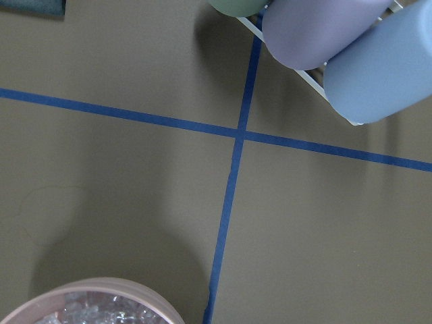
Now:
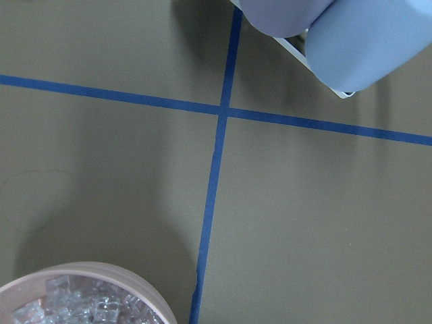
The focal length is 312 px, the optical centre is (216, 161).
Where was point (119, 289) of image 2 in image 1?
[135, 304]
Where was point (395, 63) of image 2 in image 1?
[411, 102]
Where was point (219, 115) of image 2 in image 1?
[235, 137]
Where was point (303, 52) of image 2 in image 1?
[321, 84]
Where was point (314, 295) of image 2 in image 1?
[322, 314]
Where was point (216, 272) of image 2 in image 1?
[228, 289]
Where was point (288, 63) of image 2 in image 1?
[303, 91]
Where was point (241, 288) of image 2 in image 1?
[252, 306]
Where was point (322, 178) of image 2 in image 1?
[333, 201]
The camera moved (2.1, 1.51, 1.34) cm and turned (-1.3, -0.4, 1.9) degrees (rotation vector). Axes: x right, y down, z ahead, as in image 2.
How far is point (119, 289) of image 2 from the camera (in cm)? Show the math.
Same point in image 1: (135, 304)
Lens distortion: small
With the camera's turn undone = (135, 304) rotated by (1.3, 0.4, -1.9) degrees = (143, 298)
Shift in x = 143 - 119 = 24 px
Pixels from centre = 143 - 216 = -73 px
Depth = (focal length · move right - pixels from centre · move ahead) / shift = (312 · 2.1 - (-73) · 1.34) / 24 = (655.2 - (-97.82)) / 24 = 753.02 / 24 = 31.4 cm
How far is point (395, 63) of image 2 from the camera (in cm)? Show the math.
Same point in image 1: (411, 102)
Lens distortion: small
With the camera's turn undone = (411, 102) rotated by (1.3, 0.4, -1.9) degrees = (413, 88)
Shift in y = 88 - 63 = 25 px
Pixels from centre = 88 - 161 = -73 px
Depth = (focal length · move down - pixels from centre · move ahead) / shift = (312 · 1.51 - (-73) · 1.34) / 25 = (471.12 - (-97.82)) / 25 = 568.94 / 25 = 22.8 cm
